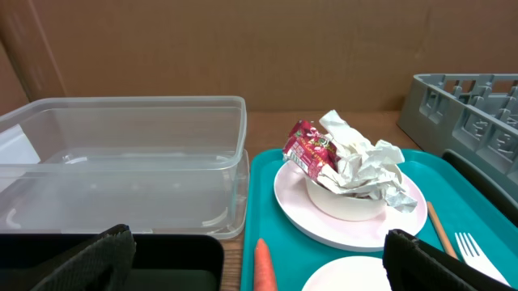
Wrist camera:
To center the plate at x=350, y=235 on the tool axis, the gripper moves 0.101 m right and 0.145 m down.
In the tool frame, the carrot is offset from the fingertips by 0.008 m right, 0.137 m down and 0.090 m forward.
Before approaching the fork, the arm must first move 0.220 m right and 0.147 m down.
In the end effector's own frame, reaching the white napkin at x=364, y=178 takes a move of 0.105 m right, 0.072 m down and 0.151 m forward.
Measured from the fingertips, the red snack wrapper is 0.240 m away.
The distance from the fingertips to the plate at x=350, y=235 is 0.229 m.
